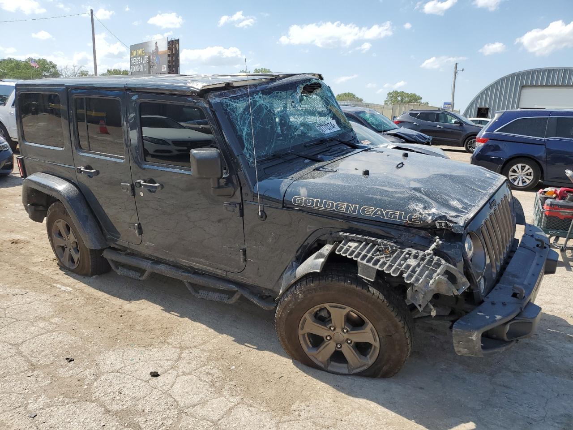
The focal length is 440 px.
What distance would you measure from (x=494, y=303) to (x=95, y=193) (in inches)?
140

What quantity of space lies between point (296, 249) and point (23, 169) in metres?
3.71

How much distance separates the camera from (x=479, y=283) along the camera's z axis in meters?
2.74

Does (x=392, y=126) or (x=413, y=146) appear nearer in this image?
(x=413, y=146)

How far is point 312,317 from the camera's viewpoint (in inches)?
118

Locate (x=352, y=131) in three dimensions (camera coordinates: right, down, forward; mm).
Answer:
(670, -857, 4457)

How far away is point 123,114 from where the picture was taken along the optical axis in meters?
3.73

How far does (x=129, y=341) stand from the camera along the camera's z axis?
11.8 feet

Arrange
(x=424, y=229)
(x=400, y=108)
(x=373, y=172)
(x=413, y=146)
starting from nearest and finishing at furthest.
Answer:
1. (x=424, y=229)
2. (x=373, y=172)
3. (x=413, y=146)
4. (x=400, y=108)

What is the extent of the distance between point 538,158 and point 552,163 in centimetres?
27

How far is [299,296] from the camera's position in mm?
2971

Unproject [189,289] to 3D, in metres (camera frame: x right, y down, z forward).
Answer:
(-0.85, 0.65, 3.81)

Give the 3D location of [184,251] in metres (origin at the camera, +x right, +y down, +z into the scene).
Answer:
(-0.86, 0.31, 3.67)

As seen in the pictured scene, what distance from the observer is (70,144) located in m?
4.28

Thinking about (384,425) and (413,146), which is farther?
(413,146)

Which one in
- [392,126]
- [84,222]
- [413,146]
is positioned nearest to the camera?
[84,222]

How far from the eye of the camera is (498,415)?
272 centimetres

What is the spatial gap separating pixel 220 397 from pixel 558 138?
8.64 meters

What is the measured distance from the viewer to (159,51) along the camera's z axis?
84.8ft

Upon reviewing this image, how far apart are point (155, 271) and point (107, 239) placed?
757mm

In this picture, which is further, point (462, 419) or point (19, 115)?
point (19, 115)

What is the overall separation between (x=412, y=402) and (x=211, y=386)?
1348 mm

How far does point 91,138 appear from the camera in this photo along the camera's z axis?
408 cm
